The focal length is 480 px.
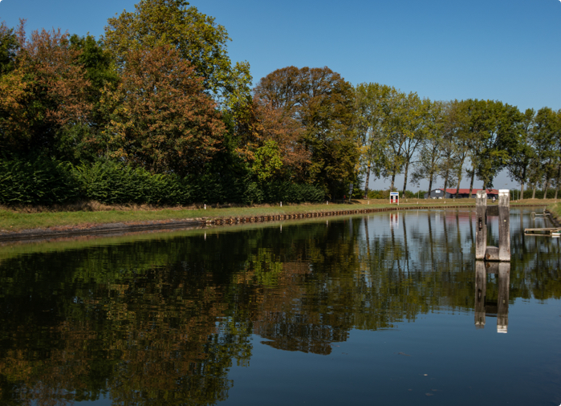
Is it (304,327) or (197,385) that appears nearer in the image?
(197,385)

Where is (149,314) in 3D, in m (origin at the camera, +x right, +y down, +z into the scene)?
(-2.28, 1.95, 8.32)

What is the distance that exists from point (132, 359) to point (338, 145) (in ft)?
222

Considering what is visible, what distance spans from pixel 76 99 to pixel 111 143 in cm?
435

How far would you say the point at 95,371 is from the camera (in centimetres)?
562

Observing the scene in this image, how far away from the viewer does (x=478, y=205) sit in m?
14.3

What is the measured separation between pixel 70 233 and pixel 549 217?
3948 centimetres

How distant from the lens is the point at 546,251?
709 inches

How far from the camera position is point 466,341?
696cm

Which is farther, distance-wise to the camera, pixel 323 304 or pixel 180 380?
pixel 323 304

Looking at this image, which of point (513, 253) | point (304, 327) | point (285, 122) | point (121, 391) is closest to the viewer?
point (121, 391)

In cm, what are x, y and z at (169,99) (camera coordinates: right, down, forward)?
(-885, -830, 3819)

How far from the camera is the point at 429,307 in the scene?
9125 millimetres

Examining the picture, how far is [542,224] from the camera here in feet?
116

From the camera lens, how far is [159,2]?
4484cm

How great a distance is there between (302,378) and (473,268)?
9.83m

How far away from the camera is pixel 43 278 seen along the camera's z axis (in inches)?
468

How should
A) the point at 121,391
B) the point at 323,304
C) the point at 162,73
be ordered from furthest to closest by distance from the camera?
1. the point at 162,73
2. the point at 323,304
3. the point at 121,391

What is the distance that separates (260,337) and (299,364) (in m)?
1.26

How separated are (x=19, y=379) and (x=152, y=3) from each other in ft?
149

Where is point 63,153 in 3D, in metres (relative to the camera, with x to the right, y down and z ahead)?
(-17.71, -4.03, 39.06)

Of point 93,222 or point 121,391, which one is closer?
point 121,391

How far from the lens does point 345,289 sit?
35.3 feet
